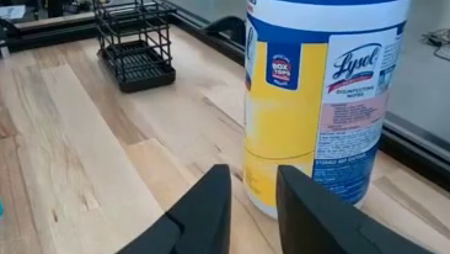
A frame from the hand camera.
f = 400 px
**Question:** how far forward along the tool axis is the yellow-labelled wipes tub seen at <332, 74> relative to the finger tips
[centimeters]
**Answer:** 14.5cm

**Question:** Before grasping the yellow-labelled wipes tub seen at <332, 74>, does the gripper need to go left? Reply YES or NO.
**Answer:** NO

